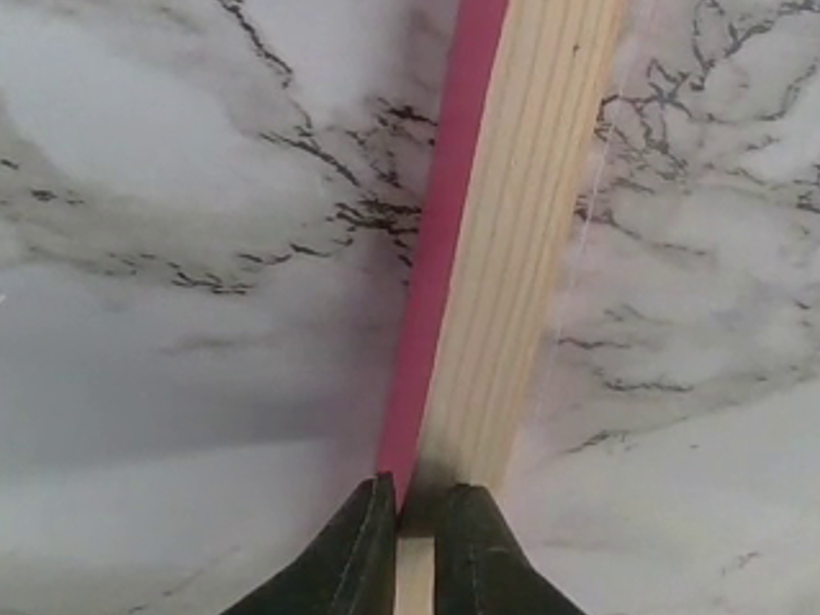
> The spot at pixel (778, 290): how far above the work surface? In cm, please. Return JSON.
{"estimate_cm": 0.0}
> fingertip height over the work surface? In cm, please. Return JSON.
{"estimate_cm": 2.2}
